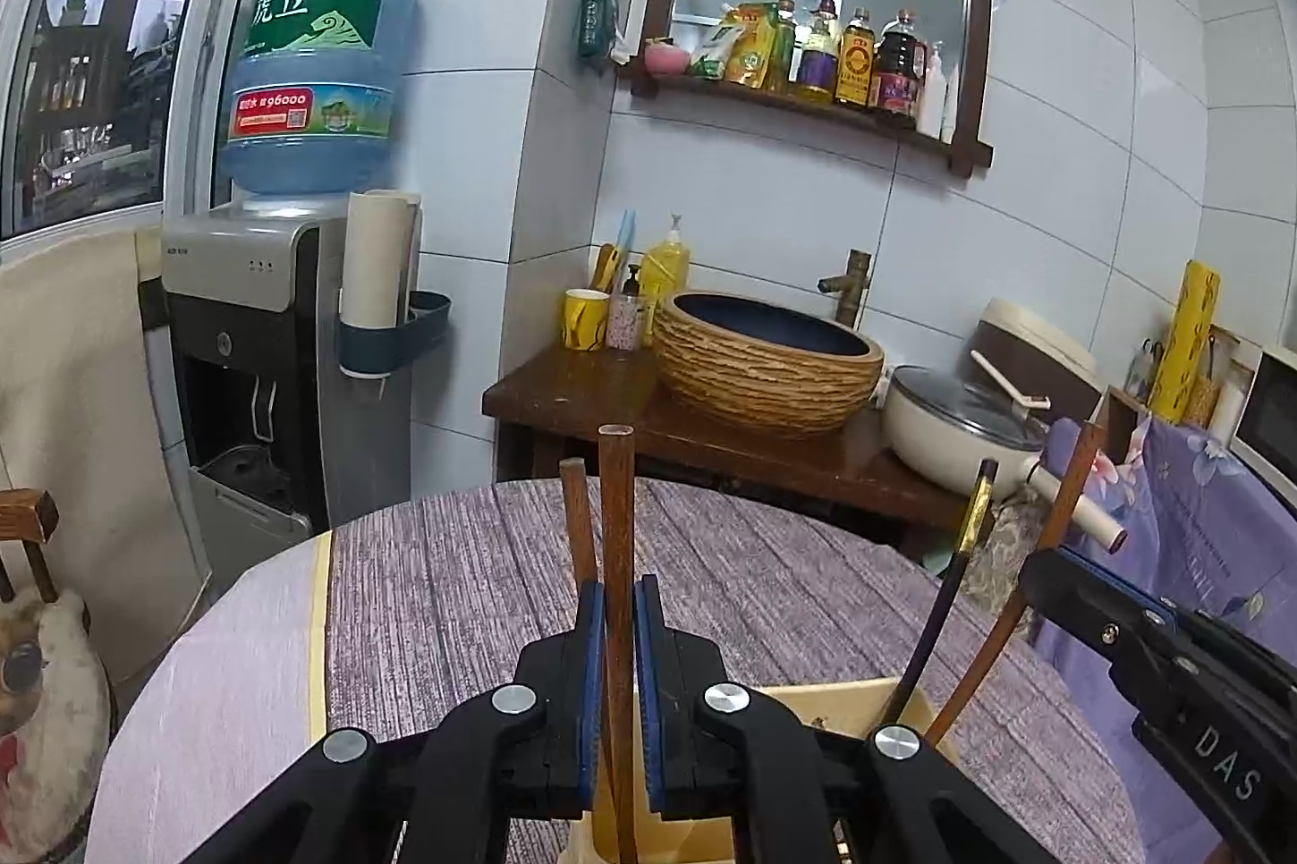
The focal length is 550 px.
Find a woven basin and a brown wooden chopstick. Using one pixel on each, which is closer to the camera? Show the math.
Woven basin: pixel (764, 370), depth ≈ 70.5 cm
Brown wooden chopstick: pixel (616, 523), depth ≈ 11.7 cm
Compare the depths: 11.7 < 70.5
Closer: brown wooden chopstick
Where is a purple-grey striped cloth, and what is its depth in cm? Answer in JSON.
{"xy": [456, 594], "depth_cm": 40.8}
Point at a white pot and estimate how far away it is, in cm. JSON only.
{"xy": [950, 430], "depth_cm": 65.0}
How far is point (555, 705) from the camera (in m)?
0.080
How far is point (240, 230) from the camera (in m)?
0.522
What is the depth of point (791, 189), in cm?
96.3
